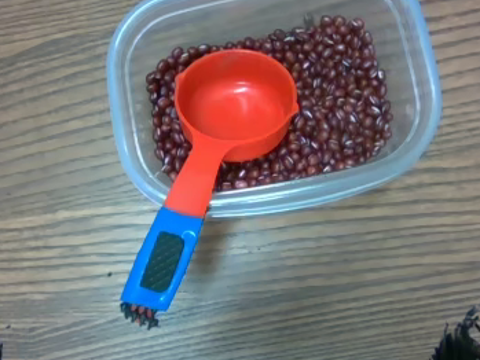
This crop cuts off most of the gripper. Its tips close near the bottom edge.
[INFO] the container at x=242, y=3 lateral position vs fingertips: Right 1 cm.
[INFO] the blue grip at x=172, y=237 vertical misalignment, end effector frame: Down 3 cm.
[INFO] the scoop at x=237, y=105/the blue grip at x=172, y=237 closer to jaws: The blue grip.
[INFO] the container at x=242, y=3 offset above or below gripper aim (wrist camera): Up 6 cm.
